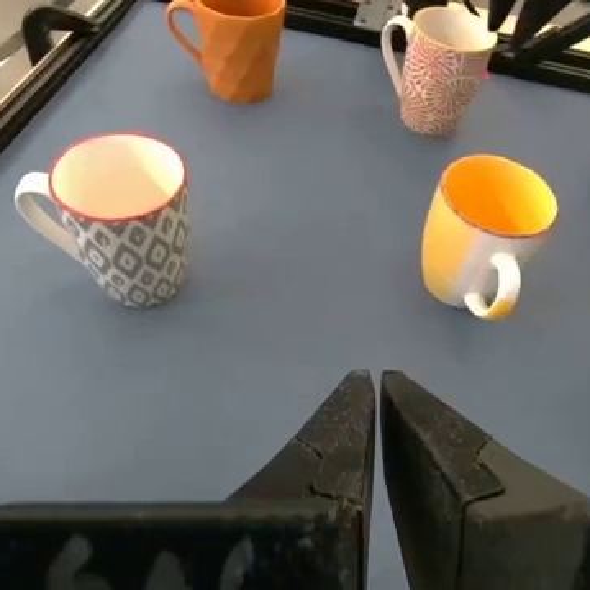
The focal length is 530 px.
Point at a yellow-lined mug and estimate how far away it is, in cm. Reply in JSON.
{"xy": [494, 205], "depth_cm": 42.1}
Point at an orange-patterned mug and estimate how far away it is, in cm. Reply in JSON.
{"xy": [228, 51], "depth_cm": 52.5}
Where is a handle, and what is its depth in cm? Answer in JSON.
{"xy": [494, 310], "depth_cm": 37.1}
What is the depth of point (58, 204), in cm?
32.3
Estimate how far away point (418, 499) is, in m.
0.076
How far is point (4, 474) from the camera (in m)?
0.326
